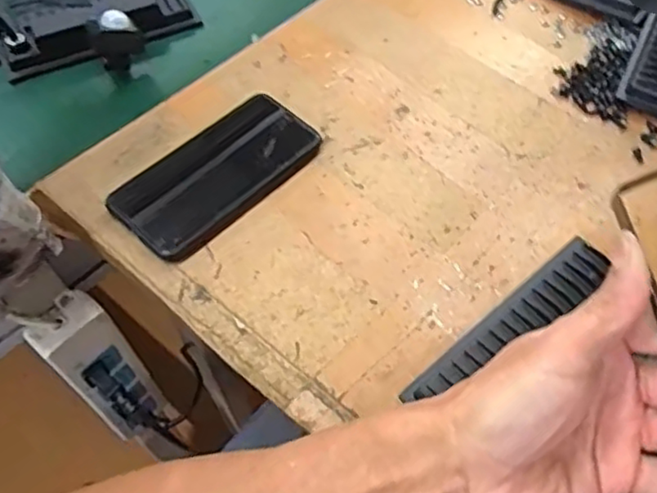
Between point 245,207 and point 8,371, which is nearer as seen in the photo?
point 245,207

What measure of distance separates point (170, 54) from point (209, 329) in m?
0.330

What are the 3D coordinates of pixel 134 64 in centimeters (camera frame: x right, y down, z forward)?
(-18.4, -17.4, 63.3)

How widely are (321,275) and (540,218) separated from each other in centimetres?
17.5

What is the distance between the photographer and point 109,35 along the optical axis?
0.595m

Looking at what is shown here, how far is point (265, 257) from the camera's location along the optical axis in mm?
477

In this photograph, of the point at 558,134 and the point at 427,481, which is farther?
the point at 558,134

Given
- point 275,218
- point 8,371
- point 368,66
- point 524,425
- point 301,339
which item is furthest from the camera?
point 8,371

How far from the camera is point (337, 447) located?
0.298 metres

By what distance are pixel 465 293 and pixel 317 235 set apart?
0.389ft

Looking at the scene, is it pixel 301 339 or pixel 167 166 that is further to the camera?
pixel 167 166

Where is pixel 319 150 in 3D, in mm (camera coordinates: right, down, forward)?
(-7, -79, 528)

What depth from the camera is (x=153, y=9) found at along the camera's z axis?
64.3 cm

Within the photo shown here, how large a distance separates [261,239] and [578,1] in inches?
15.64

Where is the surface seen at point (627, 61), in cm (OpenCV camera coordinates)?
(28.1, -17.3, 56.8)

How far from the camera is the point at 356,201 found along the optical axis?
504 millimetres

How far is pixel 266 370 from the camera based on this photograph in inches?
16.77

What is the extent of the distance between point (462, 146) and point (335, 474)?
1.053 feet

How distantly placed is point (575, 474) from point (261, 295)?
250 mm

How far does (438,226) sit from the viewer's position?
1.604 ft

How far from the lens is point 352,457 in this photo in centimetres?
29.1

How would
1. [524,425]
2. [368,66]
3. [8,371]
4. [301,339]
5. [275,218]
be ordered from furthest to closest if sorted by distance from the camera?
[8,371] → [368,66] → [275,218] → [301,339] → [524,425]

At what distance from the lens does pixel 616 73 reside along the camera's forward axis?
0.562 meters
